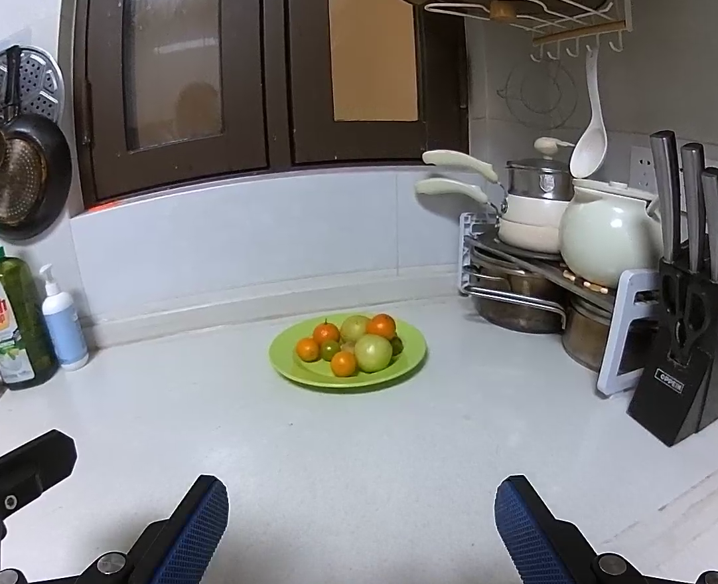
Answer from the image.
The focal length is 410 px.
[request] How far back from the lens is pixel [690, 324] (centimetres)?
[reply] 31.3 centimetres.
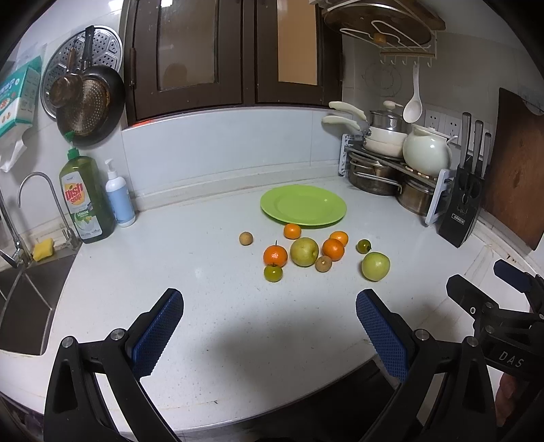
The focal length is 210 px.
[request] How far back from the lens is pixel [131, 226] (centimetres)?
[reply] 46.7 centimetres.
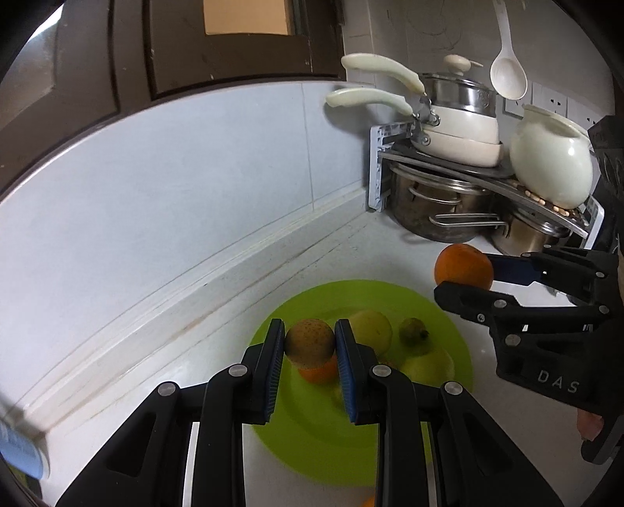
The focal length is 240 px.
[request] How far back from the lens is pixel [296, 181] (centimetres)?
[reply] 32.0 centimetres.
